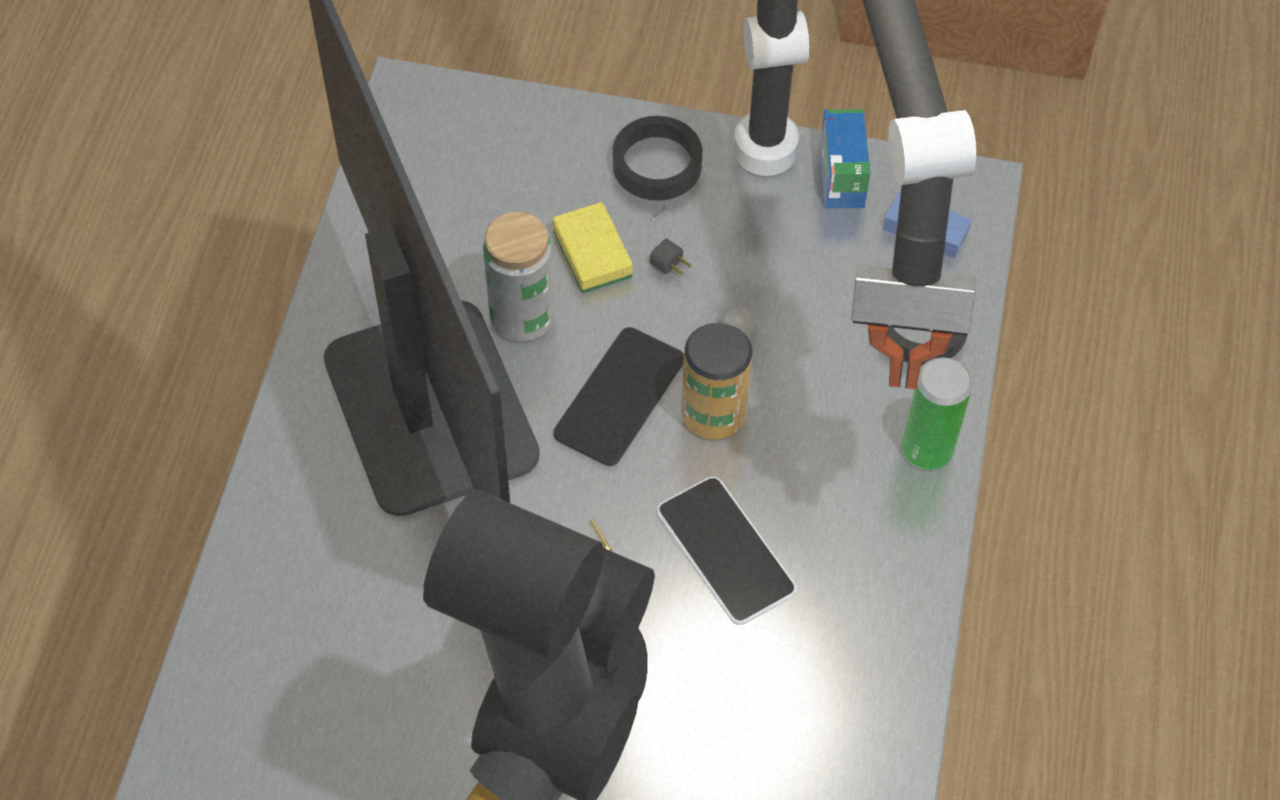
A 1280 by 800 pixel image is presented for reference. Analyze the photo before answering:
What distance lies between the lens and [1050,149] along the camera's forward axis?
3447mm

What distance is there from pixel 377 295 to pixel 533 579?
50.2 cm

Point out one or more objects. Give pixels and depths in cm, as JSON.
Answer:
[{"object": "plug", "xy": [668, 257], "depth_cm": 215.8}, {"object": "phone", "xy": [726, 551], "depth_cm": 199.6}]

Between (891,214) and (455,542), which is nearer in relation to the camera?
(455,542)

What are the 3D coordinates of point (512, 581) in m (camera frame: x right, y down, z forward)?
(-0.094, 0.133, 1.511)

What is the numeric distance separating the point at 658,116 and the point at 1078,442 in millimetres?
1172

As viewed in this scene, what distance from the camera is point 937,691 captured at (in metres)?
1.931

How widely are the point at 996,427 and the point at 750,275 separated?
3.590 feet

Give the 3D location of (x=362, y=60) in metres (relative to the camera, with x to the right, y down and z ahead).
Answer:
(-0.477, -0.584, 3.534)

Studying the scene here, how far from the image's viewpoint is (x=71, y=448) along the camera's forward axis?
313.1 cm

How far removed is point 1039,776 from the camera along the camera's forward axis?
2.872 m

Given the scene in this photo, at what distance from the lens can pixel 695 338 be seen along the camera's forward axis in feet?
6.521

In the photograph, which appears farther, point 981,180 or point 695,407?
point 981,180

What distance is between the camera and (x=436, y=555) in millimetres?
1524

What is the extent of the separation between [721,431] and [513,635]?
0.571 metres

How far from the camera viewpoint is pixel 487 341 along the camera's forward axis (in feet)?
6.946

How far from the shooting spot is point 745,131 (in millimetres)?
2231
